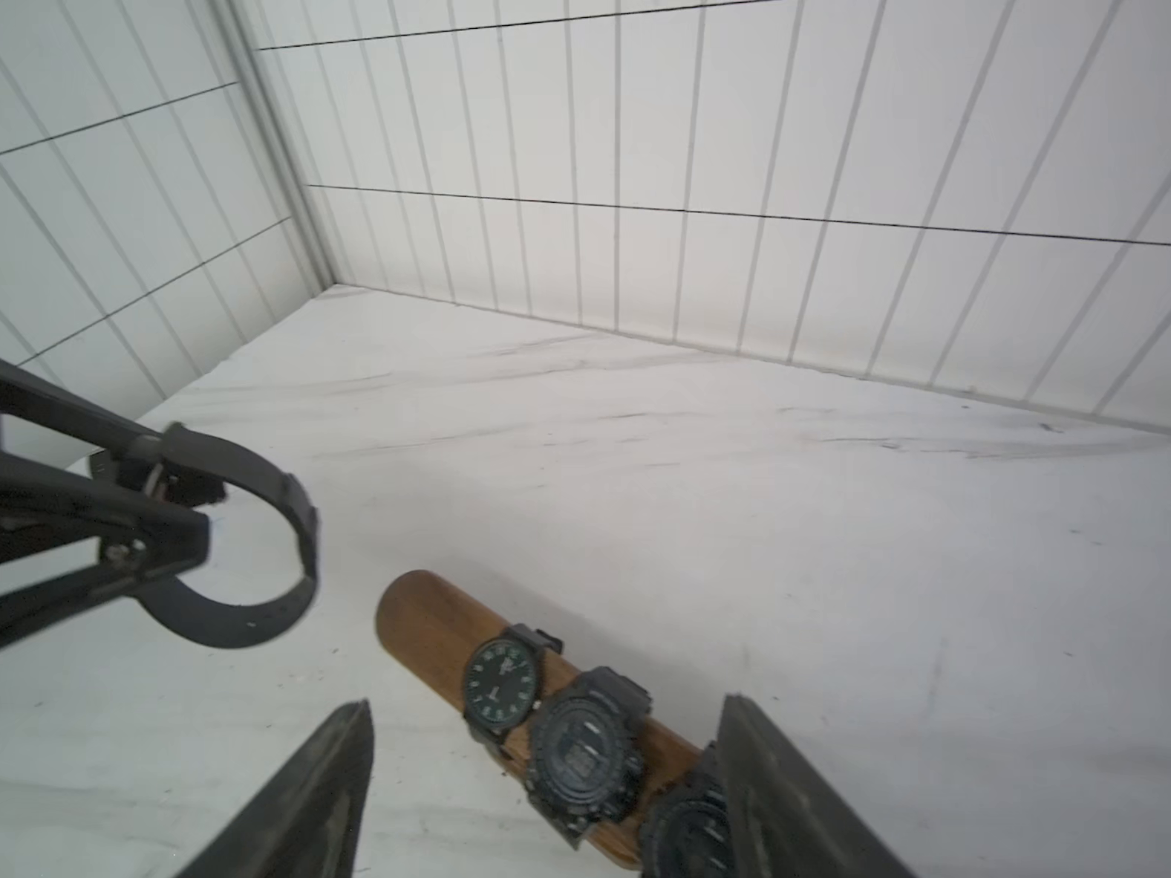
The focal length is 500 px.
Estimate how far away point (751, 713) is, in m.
0.087
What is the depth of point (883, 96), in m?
0.406
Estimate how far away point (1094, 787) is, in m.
0.273
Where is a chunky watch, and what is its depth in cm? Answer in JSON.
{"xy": [504, 666], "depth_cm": 25.9}
